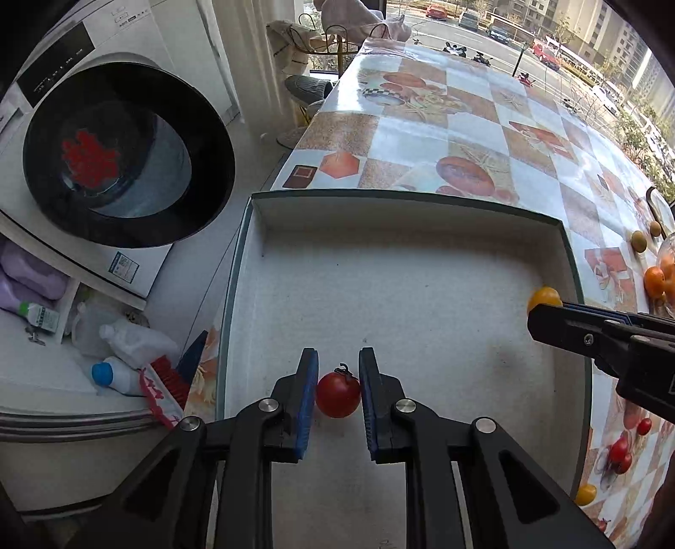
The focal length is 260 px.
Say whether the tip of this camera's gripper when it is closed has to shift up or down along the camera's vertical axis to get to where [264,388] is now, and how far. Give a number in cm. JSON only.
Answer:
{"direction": "down", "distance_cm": 2.1}

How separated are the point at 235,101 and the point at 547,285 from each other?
138.7 centimetres

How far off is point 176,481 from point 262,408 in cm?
3.9

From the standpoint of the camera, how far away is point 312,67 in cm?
82.4

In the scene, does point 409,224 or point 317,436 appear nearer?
point 317,436

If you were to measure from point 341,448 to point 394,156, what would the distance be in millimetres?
209

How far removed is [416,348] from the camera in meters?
0.138

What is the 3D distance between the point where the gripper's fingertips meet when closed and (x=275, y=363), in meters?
0.038

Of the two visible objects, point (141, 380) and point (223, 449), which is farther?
point (141, 380)

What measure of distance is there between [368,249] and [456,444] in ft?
0.392

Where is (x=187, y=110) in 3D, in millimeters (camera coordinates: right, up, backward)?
(-219, 256, -258)

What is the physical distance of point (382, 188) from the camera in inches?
7.00

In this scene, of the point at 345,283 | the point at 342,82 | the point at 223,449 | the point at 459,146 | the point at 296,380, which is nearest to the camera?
the point at 223,449

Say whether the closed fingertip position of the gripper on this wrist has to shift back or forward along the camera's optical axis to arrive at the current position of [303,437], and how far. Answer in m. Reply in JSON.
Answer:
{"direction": "back", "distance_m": 0.058}

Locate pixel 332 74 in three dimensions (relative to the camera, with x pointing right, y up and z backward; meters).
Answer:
(-0.033, 0.896, -0.817)

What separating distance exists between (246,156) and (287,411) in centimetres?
110.2

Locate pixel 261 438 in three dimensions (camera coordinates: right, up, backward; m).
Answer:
(-0.023, -0.043, -0.064)

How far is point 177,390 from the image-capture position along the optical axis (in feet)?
1.665

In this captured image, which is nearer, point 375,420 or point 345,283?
point 375,420

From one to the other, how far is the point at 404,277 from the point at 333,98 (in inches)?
8.37

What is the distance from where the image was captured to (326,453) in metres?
0.121

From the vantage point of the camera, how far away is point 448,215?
0.145 metres

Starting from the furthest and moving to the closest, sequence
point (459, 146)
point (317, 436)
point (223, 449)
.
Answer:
1. point (459, 146)
2. point (317, 436)
3. point (223, 449)

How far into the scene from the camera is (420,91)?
8.94 inches

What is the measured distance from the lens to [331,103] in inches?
8.61

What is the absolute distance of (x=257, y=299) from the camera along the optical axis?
147 mm

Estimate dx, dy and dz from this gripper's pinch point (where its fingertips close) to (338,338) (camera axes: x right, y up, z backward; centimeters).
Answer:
(-0.1, 0.7, -1.1)
